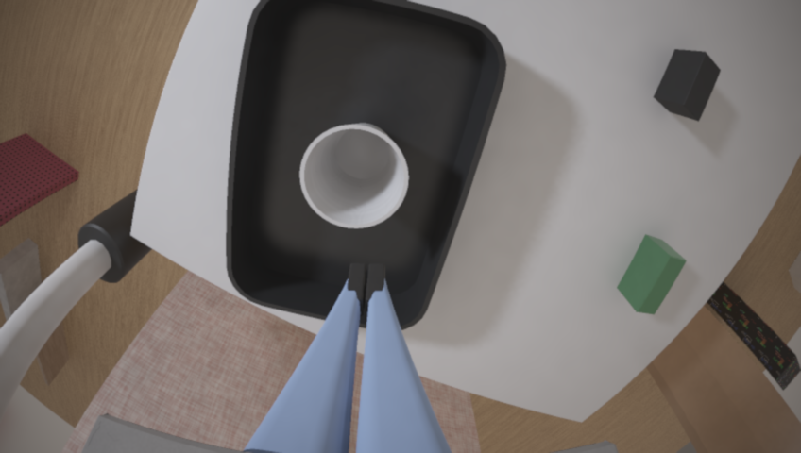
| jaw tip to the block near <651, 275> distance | 0.36 m. |
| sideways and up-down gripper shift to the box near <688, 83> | 0.29 m right, 0.08 m up. |
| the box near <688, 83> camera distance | 0.24 m. |
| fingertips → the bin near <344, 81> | 0.21 m. |
